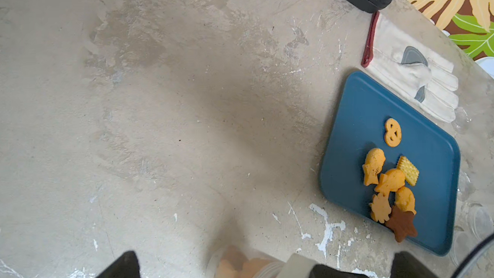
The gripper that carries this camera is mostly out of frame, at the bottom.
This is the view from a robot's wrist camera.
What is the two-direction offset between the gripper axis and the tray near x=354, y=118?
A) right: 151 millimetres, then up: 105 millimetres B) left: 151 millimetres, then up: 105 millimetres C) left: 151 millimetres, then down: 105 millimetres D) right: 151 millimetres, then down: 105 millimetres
D
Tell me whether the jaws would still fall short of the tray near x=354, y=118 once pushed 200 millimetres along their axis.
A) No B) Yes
B
